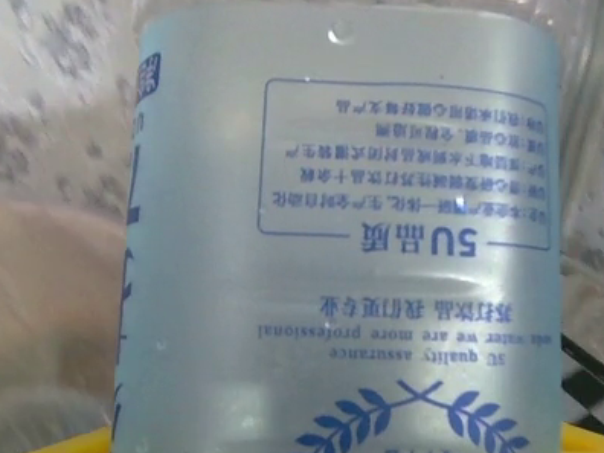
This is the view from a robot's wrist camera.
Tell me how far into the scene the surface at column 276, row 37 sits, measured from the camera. I'd estimate 6.6 cm.
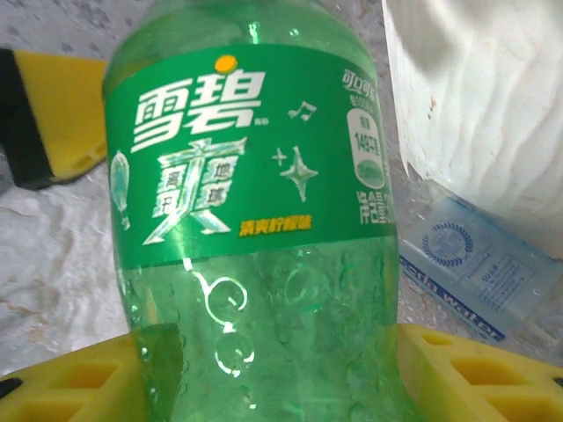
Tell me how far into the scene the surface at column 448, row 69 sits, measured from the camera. I'd estimate 15.0 cm.
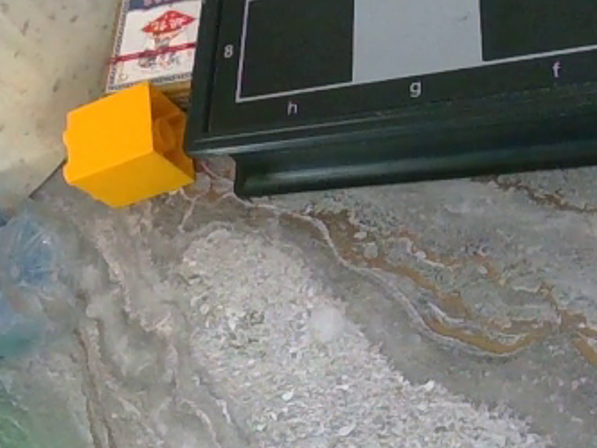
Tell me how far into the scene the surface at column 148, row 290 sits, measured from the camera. I'd estimate 27.0 cm.
